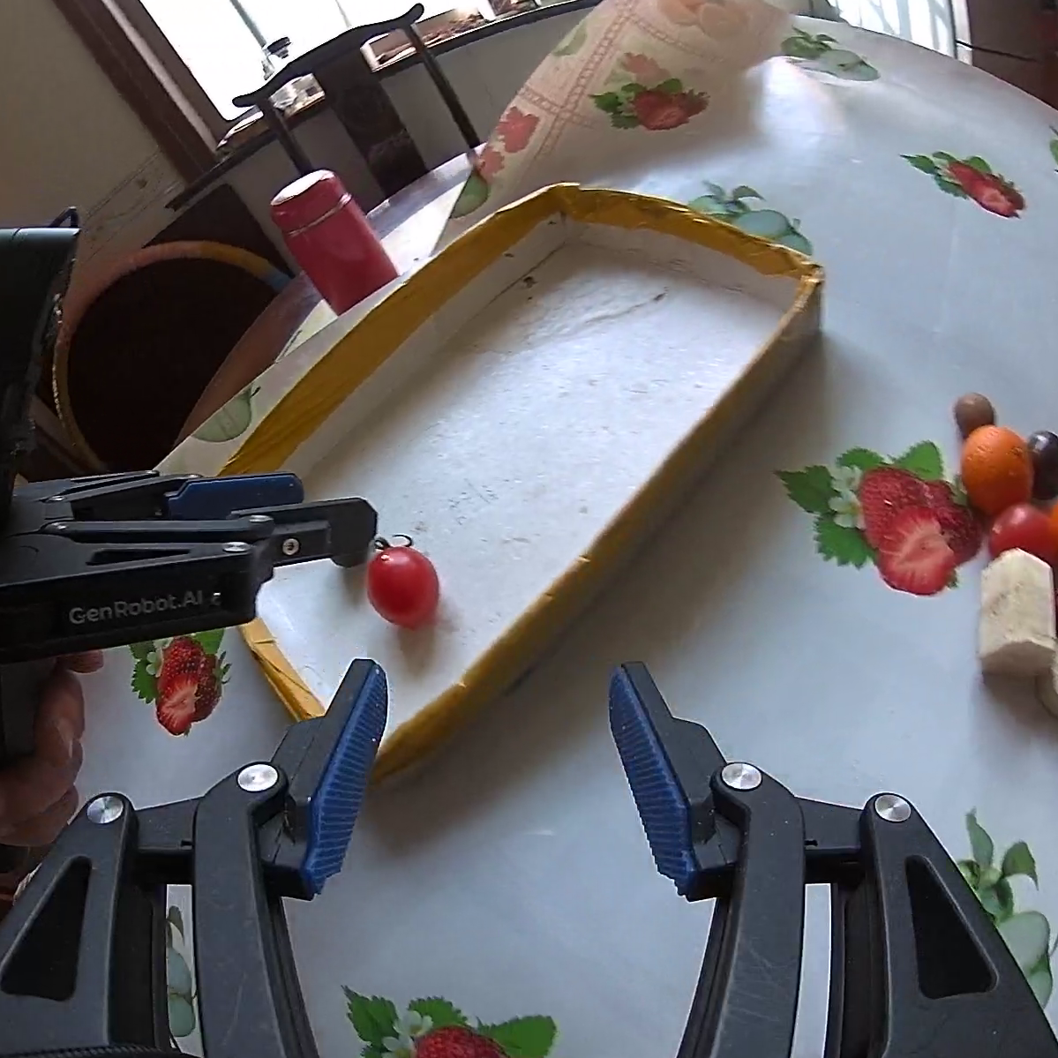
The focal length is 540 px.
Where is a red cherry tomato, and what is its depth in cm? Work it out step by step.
Pixel: (403, 586)
Endpoints: (365, 582), (439, 582)
Span in pixels = 439 − 365 = 74 px
Actual span ≈ 3.0 cm
Depth = focal length × actual span ÷ span in pixels = 540 × 3.0 ÷ 74 = 21.9 cm
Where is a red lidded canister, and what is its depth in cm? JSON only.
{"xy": [335, 240], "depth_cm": 38.6}
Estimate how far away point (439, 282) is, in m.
0.295
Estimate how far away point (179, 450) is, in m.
0.301
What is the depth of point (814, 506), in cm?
19.1
